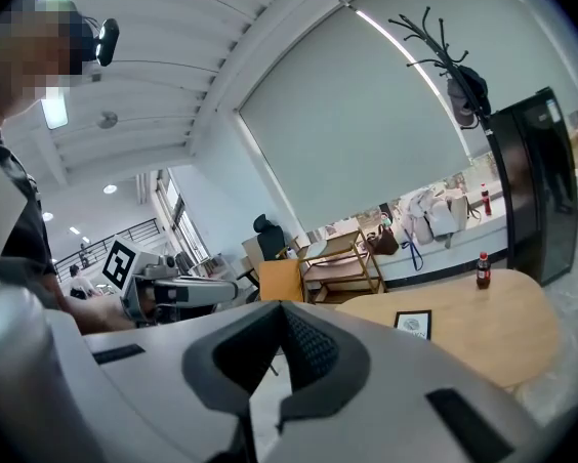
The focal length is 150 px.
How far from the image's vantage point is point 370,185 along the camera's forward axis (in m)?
1.263

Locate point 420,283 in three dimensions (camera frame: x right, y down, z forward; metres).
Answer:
(1.152, 0.457, 1.102)

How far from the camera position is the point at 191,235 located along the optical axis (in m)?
4.219

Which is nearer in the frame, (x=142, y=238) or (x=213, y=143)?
(x=213, y=143)

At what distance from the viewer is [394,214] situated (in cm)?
127.2

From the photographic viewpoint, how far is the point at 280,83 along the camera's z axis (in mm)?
1262

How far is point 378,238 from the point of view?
1.189 m

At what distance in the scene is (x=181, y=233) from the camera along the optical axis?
4.677 meters

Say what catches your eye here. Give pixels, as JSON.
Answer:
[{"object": "bottle", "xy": [483, 270]}]

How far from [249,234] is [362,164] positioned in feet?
5.251

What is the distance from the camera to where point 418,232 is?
1.000m

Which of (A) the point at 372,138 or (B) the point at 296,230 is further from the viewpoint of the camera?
(B) the point at 296,230

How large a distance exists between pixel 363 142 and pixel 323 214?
0.799 m

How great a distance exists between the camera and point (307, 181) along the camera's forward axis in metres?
1.586

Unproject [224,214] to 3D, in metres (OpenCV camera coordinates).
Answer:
(-0.986, -0.259, 2.275)

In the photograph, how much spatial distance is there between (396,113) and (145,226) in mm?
7540

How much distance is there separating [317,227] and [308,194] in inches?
15.49

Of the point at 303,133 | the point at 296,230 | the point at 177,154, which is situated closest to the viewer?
the point at 303,133
